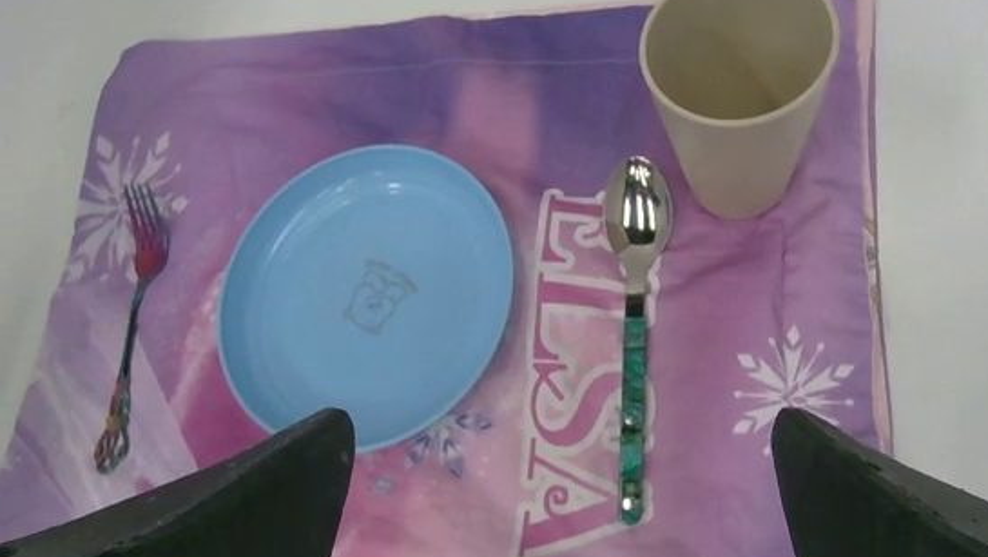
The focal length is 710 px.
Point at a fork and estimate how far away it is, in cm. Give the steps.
Position in the image: (149, 227)
Opposite edges: (118, 465), (150, 191)
Size in pixels = √((150 - 118)² + (465 - 191)²) = 276 px
Actual size ≈ 20.4 cm
Distance = focal length · actual size / size in pixels = 710 · 20.4 / 276 = 52.5 cm
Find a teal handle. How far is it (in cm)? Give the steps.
Position in the image: (633, 430)
Opposite edges: (630, 525), (637, 316)
Size in pixels = √((637 - 630)² + (525 - 316)²) = 209 px
Actual size ≈ 11.6 cm
Distance = focal length · actual size / size in pixels = 710 · 11.6 / 209 = 39.4 cm
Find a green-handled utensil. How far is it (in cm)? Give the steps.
Position in the image: (637, 205)
Opposite edges: (638, 156), (638, 523)
Size in pixels = 523 - 156 = 367 px
Actual size ≈ 21.2 cm
Distance = focal length · actual size / size in pixels = 710 · 21.2 / 367 = 41.0 cm
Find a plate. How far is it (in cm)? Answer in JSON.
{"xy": [370, 276], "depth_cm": 46.0}
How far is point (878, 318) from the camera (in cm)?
39.0
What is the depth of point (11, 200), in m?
0.564
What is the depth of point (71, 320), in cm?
51.2
